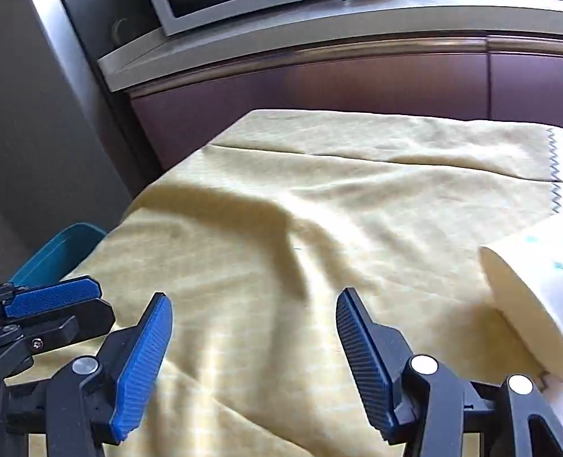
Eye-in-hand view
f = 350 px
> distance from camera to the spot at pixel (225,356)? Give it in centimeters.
The spot at pixel (225,356) lies at roughly 19.6 cm from the camera.
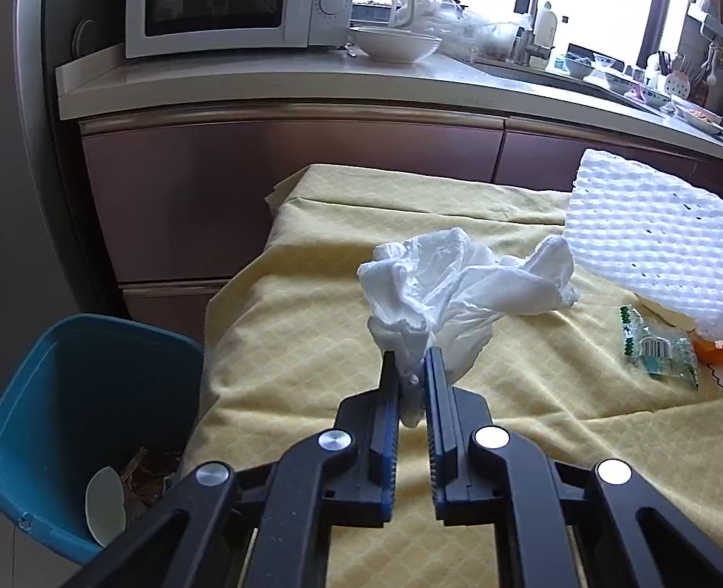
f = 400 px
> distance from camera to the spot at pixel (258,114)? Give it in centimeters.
The spot at pixel (258,114) lies at roughly 53.7 cm from the camera.
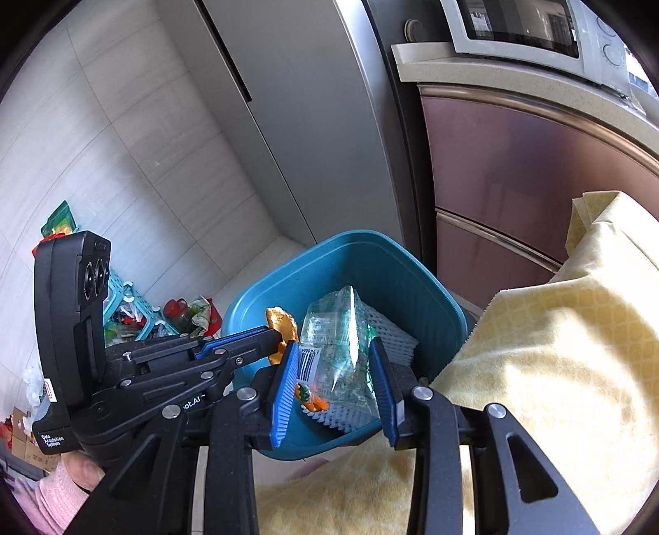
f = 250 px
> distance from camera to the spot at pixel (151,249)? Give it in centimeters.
The spot at pixel (151,249) lies at roughly 104.1 cm from the camera.
